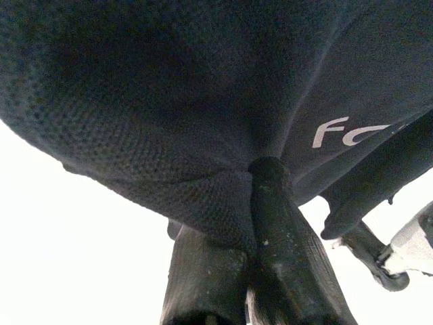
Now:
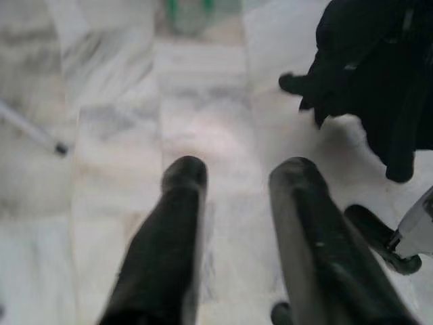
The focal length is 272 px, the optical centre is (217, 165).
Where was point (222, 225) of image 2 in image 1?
hidden
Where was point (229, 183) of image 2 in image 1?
hidden
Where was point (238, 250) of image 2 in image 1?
hidden
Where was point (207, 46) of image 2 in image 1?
hidden
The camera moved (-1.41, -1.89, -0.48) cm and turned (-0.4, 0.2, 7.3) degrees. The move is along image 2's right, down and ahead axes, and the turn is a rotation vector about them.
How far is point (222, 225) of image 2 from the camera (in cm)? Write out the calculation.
Same point in image 1: hidden, so can't triangulate
Depth ≈ 69.0 cm
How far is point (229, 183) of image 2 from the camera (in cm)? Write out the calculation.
Same point in image 1: hidden, so can't triangulate
Depth ≈ 72.4 cm
